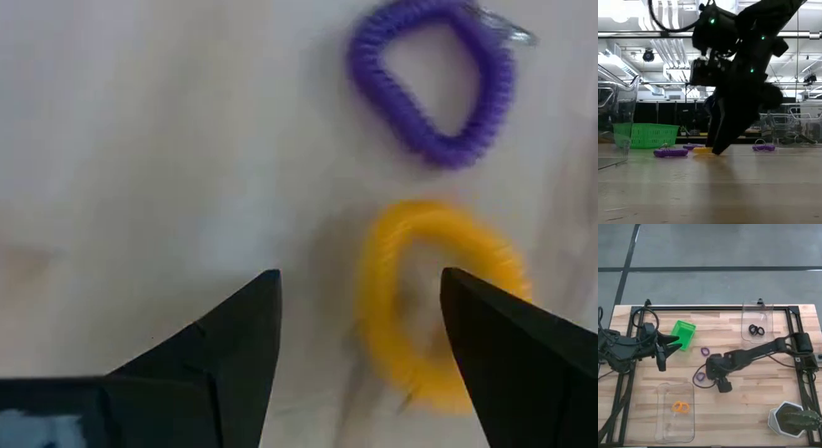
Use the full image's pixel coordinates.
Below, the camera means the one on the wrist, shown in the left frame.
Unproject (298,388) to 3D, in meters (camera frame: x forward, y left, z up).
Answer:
(0.113, 0.000, -0.046)

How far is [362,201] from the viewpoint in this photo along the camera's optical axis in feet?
0.381

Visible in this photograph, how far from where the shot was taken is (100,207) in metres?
0.120

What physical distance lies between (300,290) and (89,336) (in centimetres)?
6.1

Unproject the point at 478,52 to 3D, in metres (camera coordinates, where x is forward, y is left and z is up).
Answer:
(0.114, -0.053, 0.051)

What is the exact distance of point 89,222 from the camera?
12.0cm

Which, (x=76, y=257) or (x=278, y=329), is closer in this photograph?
(x=278, y=329)

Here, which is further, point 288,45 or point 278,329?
point 288,45

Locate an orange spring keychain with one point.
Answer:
(437, 305)

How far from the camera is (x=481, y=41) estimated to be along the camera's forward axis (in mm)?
113

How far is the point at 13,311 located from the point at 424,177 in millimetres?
122

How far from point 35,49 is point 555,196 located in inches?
6.28

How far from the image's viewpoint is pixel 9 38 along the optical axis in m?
0.125

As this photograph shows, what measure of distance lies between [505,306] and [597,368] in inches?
0.94

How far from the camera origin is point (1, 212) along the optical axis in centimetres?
12.1

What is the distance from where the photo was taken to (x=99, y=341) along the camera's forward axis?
117mm

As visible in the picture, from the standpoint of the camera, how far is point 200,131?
4.72 inches
